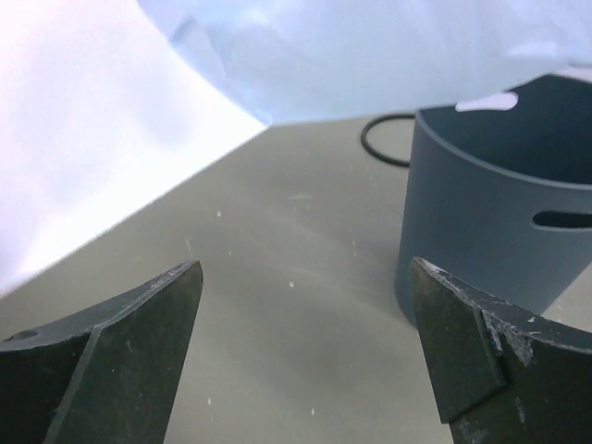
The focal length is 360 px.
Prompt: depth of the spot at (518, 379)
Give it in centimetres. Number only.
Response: 7.3

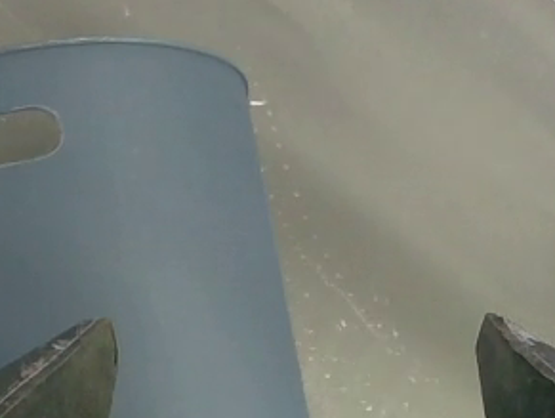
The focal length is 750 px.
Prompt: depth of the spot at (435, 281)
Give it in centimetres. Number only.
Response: 54.0

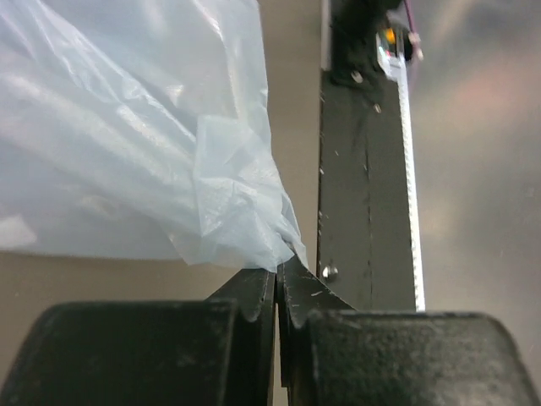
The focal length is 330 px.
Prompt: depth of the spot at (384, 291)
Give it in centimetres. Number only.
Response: 36.5

